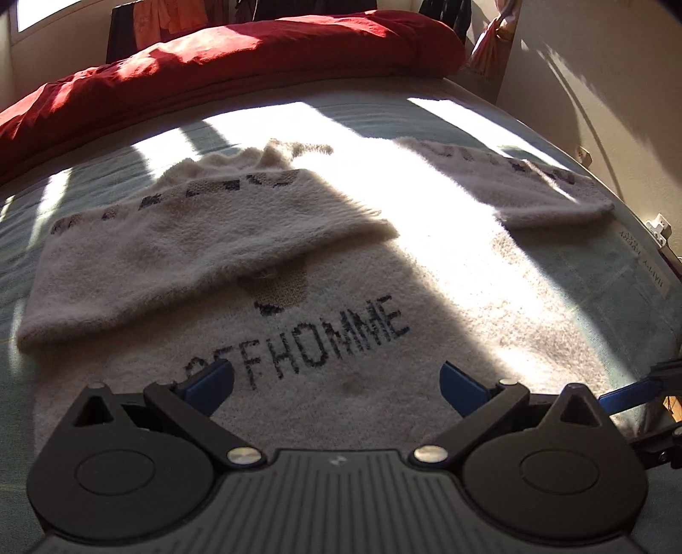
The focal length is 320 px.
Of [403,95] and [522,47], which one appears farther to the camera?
[522,47]

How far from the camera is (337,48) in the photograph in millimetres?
603

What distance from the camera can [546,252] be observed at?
297mm

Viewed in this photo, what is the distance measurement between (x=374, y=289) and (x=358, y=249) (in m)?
0.043

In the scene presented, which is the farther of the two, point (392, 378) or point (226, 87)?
point (226, 87)

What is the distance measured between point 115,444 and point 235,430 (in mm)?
123

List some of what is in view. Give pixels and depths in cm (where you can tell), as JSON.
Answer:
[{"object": "fuzzy cream sweater", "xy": [384, 273], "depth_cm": 24.8}, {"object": "red duvet", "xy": [222, 64], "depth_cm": 51.6}, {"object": "wall", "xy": [597, 77]}]

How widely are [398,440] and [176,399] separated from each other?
136 mm

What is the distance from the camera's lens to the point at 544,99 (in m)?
1.257

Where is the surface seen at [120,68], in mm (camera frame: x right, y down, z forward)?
(-515, -521, 480)

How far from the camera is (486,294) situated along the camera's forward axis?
243 millimetres

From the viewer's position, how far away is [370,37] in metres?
0.615

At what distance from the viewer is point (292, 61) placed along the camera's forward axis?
58.1 centimetres

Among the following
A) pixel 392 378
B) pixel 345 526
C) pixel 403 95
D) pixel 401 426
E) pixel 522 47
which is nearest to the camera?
pixel 345 526

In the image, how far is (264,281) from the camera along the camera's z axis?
0.774 feet

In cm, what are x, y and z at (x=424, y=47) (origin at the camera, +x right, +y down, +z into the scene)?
(24.5, -68.1, 68.4)

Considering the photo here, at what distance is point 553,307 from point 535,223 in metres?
0.127

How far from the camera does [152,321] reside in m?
0.205
